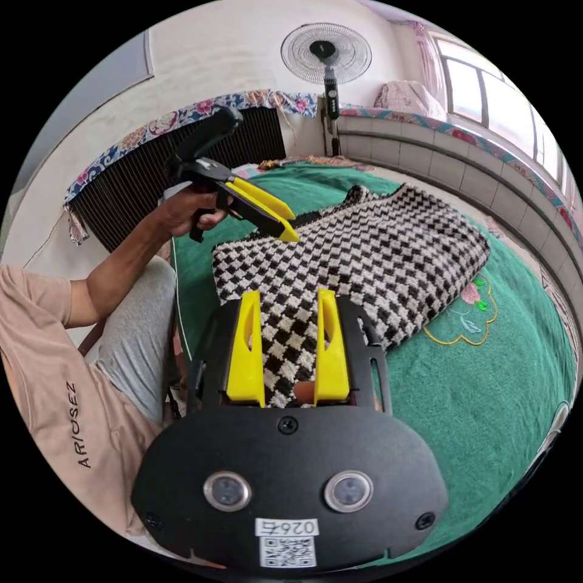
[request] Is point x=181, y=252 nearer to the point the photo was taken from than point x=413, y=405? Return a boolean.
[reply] false
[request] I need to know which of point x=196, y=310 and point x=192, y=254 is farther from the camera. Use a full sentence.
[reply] Of point x=196, y=310 and point x=192, y=254, the one sitting further away is point x=192, y=254.
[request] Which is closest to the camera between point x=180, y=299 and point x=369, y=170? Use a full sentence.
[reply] Looking at point x=180, y=299 and point x=369, y=170, what sits nearer the lens is point x=180, y=299.
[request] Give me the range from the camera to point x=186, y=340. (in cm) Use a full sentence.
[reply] The z-distance from the camera to point x=186, y=340 is 28.2 cm.
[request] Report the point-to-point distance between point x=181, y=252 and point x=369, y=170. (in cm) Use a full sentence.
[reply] The Euclidean distance from point x=181, y=252 to point x=369, y=170 measures 99.5 cm.
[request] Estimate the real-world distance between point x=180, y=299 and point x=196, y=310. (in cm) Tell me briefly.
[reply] Straight-line distance, point x=180, y=299 to point x=196, y=310: 7.5 cm.
